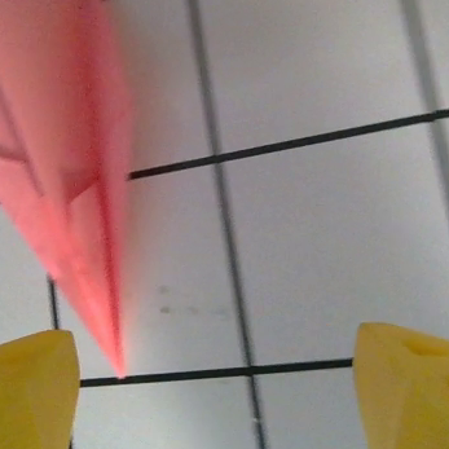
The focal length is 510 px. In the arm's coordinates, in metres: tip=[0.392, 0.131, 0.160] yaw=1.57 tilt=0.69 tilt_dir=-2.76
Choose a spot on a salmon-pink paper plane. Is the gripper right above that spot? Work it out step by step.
Salmon-pink paper plane: pixel (51, 131)
Spot straight below the gripper: (307, 291)
Offset right in the image ≈ -0.111 m
Offset up in the image ≈ 0.076 m
Image right, in the arm's axes = (cos(yaw), sin(yaw)) = (cos(1.57), sin(1.57)) = (0.001, 1.000)
Image up, in the arm's axes = (-sin(yaw), cos(yaw)) = (-1.000, 0.001)
Move = offset right · image right + offset up · image up = -0.111 · (0.001, 1.000) + 0.076 · (-1.000, 0.001) = (-0.076, -0.111) m
New position = tip + move = (0.392, 0.131) + (-0.076, -0.111) = (0.316, 0.020) m
Distance to move = √((-0.076)² + (-0.111)²) = 0.135 m
Lined up (within 0.02 m)? 0.135 ≥ 0.02, so no
